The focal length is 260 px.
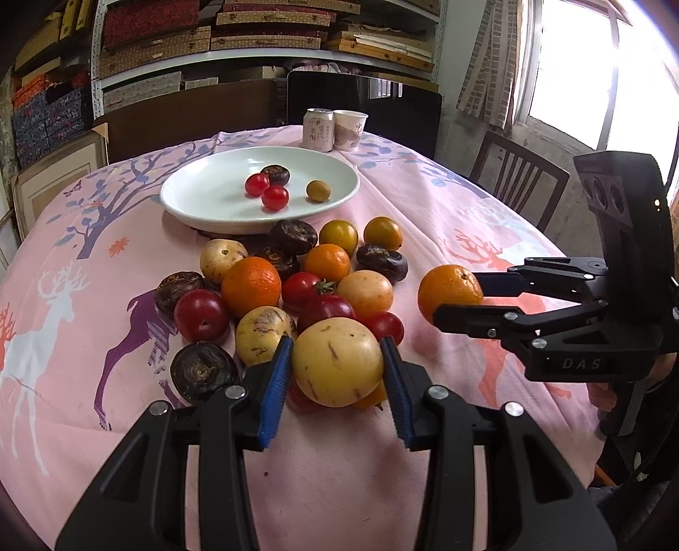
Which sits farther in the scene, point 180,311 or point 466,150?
point 466,150

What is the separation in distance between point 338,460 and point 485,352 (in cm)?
13.6

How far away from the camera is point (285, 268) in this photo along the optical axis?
0.674 feet

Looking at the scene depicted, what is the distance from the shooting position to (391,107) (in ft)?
3.833

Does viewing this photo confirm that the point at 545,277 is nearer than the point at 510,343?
No

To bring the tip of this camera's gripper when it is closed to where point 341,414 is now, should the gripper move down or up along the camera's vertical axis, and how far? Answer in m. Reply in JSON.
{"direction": "down", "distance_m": 0.046}

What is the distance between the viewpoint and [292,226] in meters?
0.211

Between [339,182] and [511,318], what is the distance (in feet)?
0.939

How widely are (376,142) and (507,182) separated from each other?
556 millimetres

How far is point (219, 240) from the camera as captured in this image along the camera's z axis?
20.0 cm

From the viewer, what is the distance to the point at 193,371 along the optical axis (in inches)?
5.08

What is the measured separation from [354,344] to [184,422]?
7.1 cm

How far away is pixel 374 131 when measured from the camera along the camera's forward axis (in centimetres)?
122.6

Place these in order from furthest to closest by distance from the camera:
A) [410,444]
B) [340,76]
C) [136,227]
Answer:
[340,76]
[136,227]
[410,444]

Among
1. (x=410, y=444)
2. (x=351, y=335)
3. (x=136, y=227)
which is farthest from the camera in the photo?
(x=136, y=227)

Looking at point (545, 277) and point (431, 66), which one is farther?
point (431, 66)

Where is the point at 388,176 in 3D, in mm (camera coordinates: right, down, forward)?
(88, -173, 409)

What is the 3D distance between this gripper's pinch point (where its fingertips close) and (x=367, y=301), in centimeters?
5.8

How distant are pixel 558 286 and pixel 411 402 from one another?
0.148 m

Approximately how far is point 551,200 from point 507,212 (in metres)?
0.518

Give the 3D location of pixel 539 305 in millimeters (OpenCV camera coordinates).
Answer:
(224, 29, 222)

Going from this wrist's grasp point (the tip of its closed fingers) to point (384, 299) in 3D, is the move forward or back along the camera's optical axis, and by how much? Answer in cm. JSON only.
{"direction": "forward", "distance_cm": 5.4}

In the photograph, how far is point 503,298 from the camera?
0.223 m

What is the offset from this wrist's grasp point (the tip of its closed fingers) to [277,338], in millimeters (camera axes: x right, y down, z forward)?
(-32, -2, 10)

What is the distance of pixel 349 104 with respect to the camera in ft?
3.532

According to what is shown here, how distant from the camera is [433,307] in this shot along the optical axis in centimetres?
15.6

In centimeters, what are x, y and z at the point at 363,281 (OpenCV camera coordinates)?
(2.0, 0.1, 18.7)
